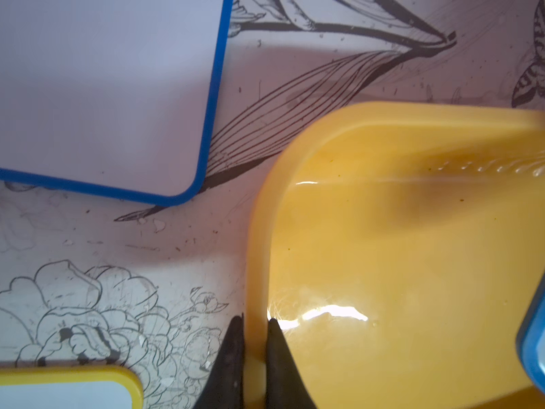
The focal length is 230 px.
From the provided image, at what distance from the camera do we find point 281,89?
14.7 centimetres

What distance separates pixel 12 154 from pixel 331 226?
175 mm

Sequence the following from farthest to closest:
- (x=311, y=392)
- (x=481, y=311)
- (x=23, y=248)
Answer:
(x=481, y=311) → (x=311, y=392) → (x=23, y=248)

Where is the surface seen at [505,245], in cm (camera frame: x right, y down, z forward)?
(17.8, 3.0, 19.1)

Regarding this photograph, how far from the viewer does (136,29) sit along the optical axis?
0.391 feet

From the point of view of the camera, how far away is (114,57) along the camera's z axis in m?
0.117

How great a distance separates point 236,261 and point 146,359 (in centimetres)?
7.6

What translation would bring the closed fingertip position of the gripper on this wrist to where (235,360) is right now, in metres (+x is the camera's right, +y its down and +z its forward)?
(-0.004, -0.005, -0.026)

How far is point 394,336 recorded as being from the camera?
0.166m

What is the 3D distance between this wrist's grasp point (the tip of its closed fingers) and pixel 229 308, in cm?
5.7

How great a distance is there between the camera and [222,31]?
0.133 meters

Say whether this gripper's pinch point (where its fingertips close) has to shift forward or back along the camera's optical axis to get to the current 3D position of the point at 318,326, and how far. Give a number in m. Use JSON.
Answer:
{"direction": "forward", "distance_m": 0.050}

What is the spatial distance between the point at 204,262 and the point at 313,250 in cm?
6.7

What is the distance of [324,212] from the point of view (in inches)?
5.52

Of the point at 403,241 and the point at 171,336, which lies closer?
the point at 171,336

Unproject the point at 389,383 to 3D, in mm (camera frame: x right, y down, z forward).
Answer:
(81, 117, 170)

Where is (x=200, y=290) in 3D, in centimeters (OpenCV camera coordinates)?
(-4.6, 5.0, 14.1)

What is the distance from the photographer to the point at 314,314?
5.66 inches

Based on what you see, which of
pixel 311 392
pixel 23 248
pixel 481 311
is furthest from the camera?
pixel 481 311

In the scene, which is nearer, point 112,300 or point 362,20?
point 112,300

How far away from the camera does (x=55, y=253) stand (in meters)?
0.116

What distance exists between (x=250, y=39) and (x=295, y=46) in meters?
0.030

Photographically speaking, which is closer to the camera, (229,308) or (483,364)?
(229,308)

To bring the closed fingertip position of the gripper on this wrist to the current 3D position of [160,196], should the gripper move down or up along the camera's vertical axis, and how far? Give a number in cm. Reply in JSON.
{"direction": "up", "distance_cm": 5.3}

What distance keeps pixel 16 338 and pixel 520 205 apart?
34.2 centimetres

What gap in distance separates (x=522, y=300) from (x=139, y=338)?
0.949 feet

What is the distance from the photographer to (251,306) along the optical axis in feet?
0.244
